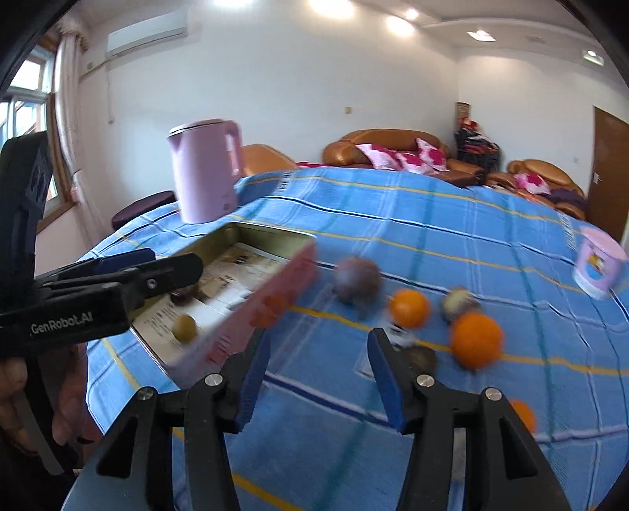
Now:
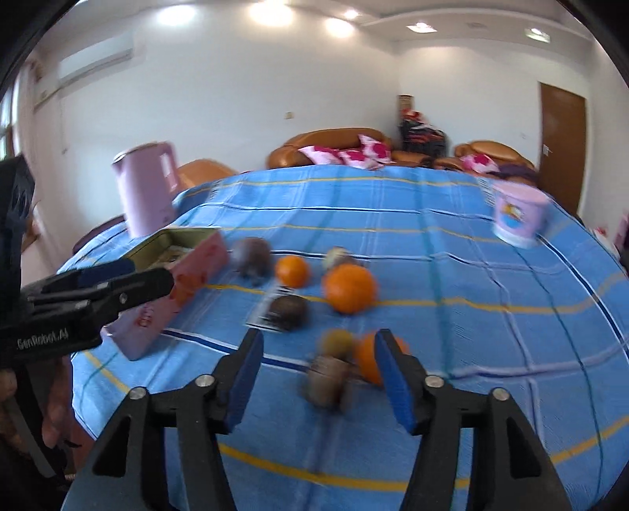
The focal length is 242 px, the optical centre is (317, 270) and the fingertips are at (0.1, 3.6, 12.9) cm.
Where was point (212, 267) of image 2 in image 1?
[302, 285]
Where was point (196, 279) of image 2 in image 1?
[285, 301]
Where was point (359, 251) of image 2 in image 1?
[467, 287]
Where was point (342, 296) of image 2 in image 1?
[475, 352]
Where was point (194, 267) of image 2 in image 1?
[283, 285]
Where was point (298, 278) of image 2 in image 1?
[417, 319]
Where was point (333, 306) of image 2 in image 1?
[456, 358]
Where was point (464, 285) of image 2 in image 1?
[564, 343]
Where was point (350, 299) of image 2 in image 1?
[478, 354]
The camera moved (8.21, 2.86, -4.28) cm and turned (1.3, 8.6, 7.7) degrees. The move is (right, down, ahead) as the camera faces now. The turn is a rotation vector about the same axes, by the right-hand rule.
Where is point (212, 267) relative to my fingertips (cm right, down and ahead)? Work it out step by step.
In image 1: (302, 285)
Lens distortion: too large to triangulate
Depth by eye ~ 28.5 cm
Right of the camera ~ -13.3 cm
Down from the camera ~ -0.5 cm
Offset = (right, down, depth) - fingertips = (-13.3, -0.5, 28.5) - (0.1, 3.6, 12.9) = (-13.4, -4.1, 15.6) cm
Would the fingertips close on that exact spot? no
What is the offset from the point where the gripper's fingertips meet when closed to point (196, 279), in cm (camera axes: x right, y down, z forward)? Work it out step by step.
In image 1: (285, 301)
Lens distortion: too large to triangulate
Depth by eye ~ 26.0 cm
Right of the camera ~ -14.2 cm
Down from the camera ~ 1.0 cm
Offset = (right, down, depth) - fingertips = (-14.2, 1.0, 26.0) - (0.1, 3.6, 12.9) = (-14.3, -2.6, 13.1) cm
Would the fingertips close on that exact spot? no
